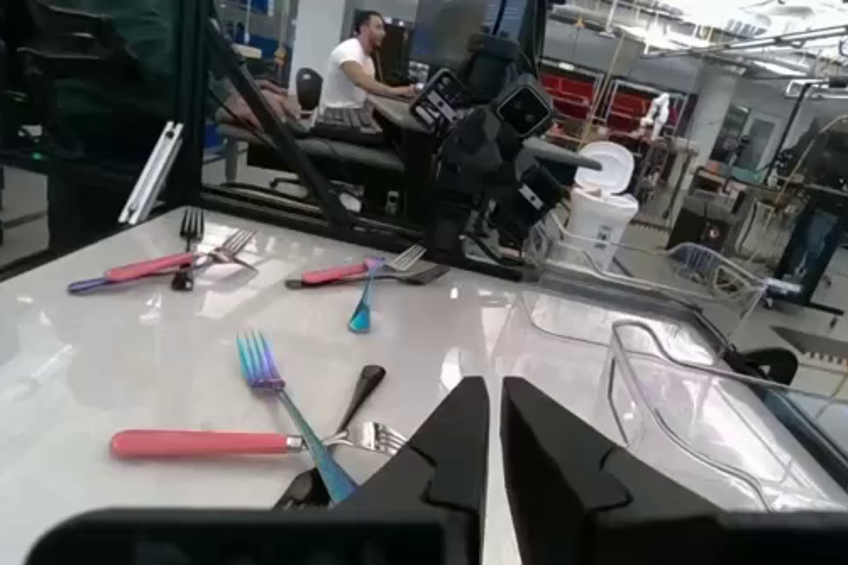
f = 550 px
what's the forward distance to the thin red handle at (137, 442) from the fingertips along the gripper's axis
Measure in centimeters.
16.7 cm.
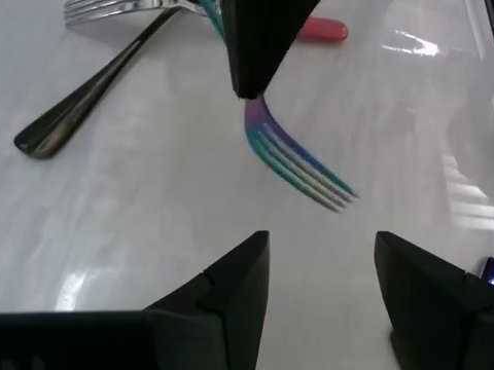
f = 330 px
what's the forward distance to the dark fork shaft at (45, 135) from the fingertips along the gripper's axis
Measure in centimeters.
8.2 cm.
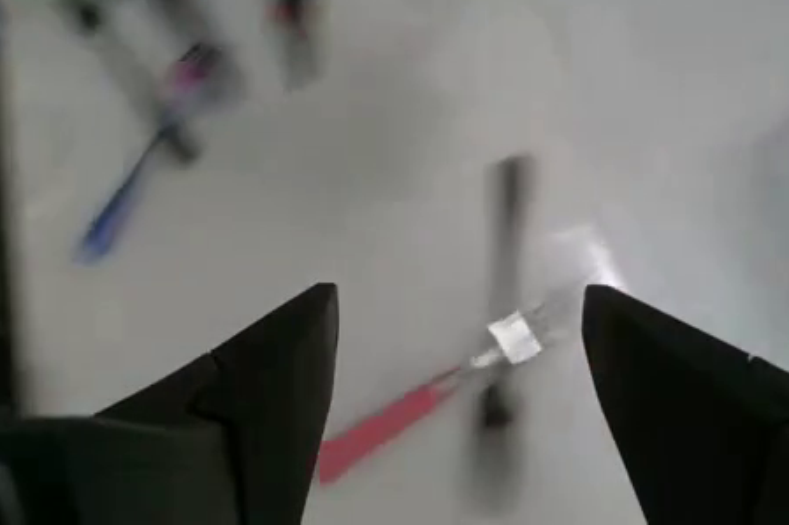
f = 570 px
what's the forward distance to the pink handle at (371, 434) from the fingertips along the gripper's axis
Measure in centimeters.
16.8 cm.
